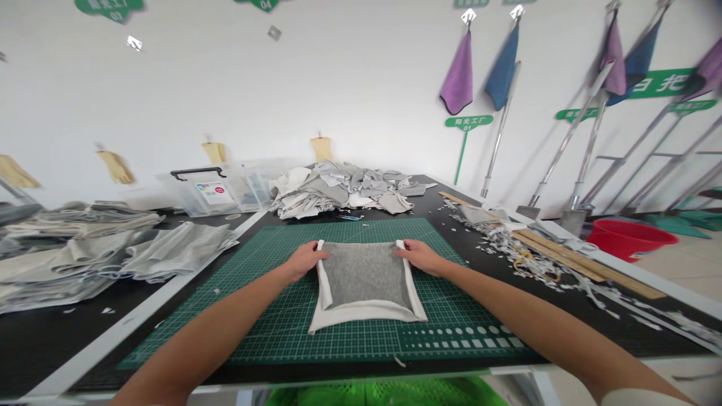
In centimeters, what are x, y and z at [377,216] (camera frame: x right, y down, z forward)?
(8.0, 8.1, 69.1)

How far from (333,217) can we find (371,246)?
0.377 meters

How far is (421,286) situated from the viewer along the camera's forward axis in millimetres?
355

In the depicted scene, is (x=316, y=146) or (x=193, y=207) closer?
(x=193, y=207)

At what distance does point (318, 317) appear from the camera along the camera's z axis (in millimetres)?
302

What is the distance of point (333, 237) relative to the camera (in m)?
0.566

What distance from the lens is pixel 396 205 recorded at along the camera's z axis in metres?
0.733

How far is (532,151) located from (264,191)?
1873 mm

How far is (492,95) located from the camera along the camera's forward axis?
1.026m

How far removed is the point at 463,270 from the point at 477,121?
4.553 ft

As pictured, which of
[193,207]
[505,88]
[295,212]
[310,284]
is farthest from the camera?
[505,88]

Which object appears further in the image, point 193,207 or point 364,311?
point 193,207

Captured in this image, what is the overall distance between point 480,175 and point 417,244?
4.470ft

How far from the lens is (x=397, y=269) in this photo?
0.378 metres

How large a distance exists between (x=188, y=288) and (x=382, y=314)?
1.492ft

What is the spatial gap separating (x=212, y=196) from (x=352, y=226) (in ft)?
2.286

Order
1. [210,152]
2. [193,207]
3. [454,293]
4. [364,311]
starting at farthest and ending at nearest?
[210,152]
[193,207]
[454,293]
[364,311]

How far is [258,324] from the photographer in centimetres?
30.7

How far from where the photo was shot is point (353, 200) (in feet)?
2.595

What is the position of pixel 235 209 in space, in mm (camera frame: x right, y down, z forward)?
(-668, 60, 947)

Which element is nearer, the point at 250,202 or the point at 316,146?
the point at 250,202

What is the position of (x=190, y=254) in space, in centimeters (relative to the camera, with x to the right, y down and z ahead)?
(-47.1, 19.9, 48.8)

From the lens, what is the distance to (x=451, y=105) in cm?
108.4
